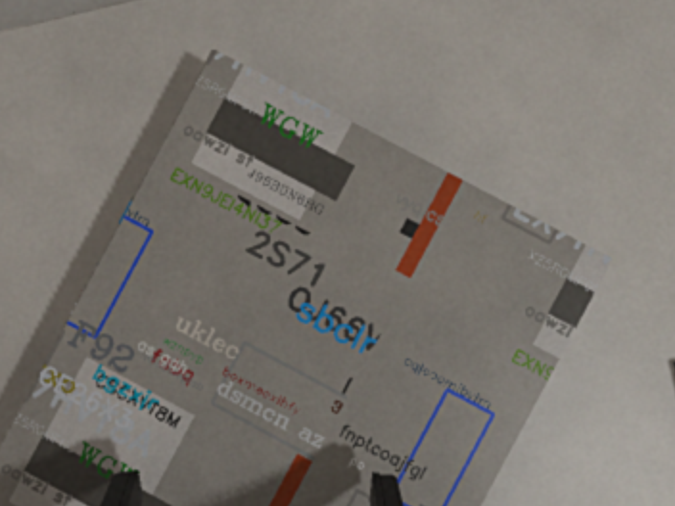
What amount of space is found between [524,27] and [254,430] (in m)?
0.148

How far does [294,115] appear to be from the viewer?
0.178 m

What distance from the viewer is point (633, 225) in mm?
196

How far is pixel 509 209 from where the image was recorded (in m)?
0.177

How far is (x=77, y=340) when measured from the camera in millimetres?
168

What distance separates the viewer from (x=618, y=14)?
0.204m

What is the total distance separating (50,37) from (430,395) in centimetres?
16.1

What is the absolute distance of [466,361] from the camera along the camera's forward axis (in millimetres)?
171

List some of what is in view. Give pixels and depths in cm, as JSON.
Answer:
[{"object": "book", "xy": [261, 428], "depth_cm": 16.7}]

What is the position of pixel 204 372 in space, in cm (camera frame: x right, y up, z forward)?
(-3.8, -3.4, 16.8)

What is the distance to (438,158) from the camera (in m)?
0.196

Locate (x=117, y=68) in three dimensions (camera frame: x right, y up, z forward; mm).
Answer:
(-69, 57, 196)

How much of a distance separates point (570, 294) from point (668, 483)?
7.0 cm

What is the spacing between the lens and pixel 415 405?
0.554 feet
